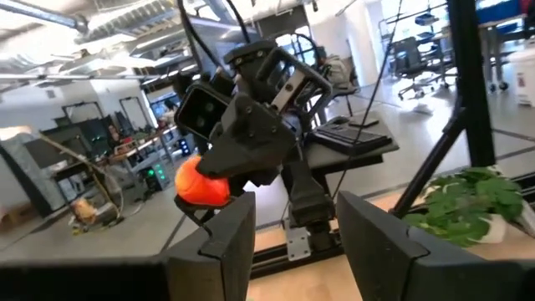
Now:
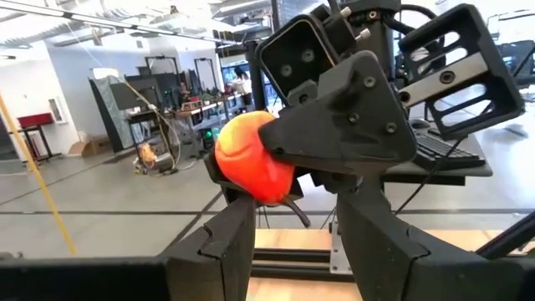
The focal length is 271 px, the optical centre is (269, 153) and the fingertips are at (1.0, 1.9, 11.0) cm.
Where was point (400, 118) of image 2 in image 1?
[277, 121]
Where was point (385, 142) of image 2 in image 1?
[277, 139]
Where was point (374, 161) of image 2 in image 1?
[275, 153]
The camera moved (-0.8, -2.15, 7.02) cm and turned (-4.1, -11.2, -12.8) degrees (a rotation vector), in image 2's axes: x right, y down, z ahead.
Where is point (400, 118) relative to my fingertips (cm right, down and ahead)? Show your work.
Same point in image 1: (277, 121)
Lens distortion: small
Corrected for the turn = (277, 121) rotated by (4.1, 11.2, 12.8) degrees = (340, 109)
Shift in x = 340 - 400 = -60 px
Pixels from centre = 340 - 269 = 71 px
Depth = (focal length * move right - pixels from centre * move ahead) / shift = (271 * (-0.8) - 71 * 7.02) / (-60) = (-216.8 - 498.42) / (-60) = -715.22 / (-60) = 11.9 cm
Right of the camera = (x - centre x) * depth / focal length = (400 - 269) * 11.9 / 271 = 5.8 cm
Down from the camera = (y - centre y) * depth / focal length = (118 - 153) * 11.9 / 271 = -1.5 cm
From the fingertips = (right, down, depth) - fingertips = (5.8, -1.5, 11.9) - (1.0, 1.9, 11.0) = (4.8, -3.4, 0.9) cm
Would the fingertips close on that exact spot? no
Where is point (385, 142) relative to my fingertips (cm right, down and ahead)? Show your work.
Same point in image 1: (277, 139)
Lens distortion: small
Corrected for the turn = (277, 139) rotated by (4.1, 11.2, 12.8) degrees = (336, 127)
Shift in x = 336 - 385 = -49 px
Pixels from centre = 336 - 269 = 67 px
Depth = (focal length * move right - pixels from centre * move ahead) / shift = (271 * (-0.8) - 67 * 7.02) / (-49) = (-216.8 - 470.34) / (-49) = -687.14 / (-49) = 14.0 cm
Right of the camera = (x - centre x) * depth / focal length = (385 - 269) * 14.0 / 271 = 6.0 cm
Down from the camera = (y - centre y) * depth / focal length = (142 - 153) * 14.0 / 271 = -0.6 cm
From the fingertips = (right, down, depth) - fingertips = (6.0, -0.6, 14.0) - (1.0, 1.9, 11.0) = (5.0, -2.5, 3.0) cm
Would the fingertips close on that exact spot? no
